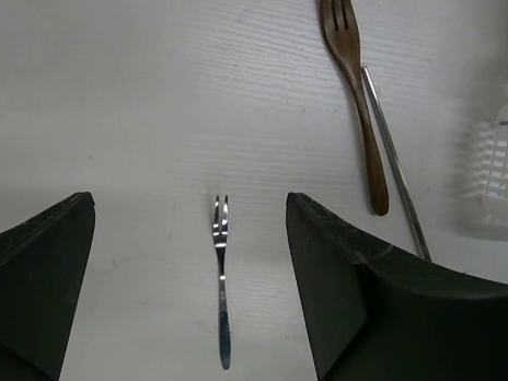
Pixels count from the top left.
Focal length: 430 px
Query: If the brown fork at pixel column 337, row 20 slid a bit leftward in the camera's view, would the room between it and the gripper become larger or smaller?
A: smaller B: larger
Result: A
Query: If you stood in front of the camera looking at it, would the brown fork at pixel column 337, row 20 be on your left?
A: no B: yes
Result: B
